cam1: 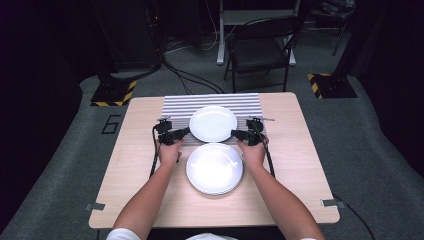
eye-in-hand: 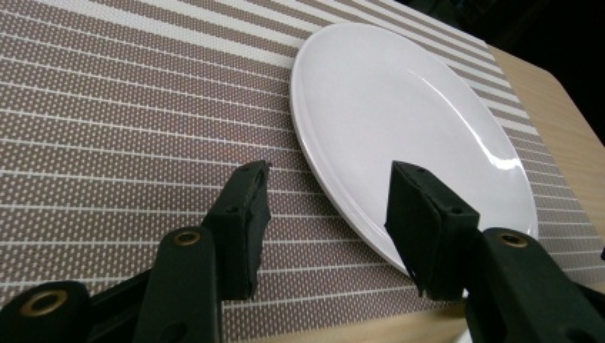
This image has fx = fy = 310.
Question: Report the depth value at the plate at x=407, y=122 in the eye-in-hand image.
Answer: 22.9 centimeters

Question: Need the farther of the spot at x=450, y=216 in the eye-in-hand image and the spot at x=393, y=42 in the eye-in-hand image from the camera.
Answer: the spot at x=393, y=42 in the eye-in-hand image

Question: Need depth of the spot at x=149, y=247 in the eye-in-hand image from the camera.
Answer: 11.9 centimeters

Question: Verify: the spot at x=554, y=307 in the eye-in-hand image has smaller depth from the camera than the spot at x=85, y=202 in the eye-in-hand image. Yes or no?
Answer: yes

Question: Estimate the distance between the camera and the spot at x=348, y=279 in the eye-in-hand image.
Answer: 15.1 centimeters

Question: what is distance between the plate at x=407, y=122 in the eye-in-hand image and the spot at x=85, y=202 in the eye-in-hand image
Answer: 20.1 centimeters

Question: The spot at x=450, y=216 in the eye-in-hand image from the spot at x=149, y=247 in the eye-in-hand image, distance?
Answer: 10.7 centimeters

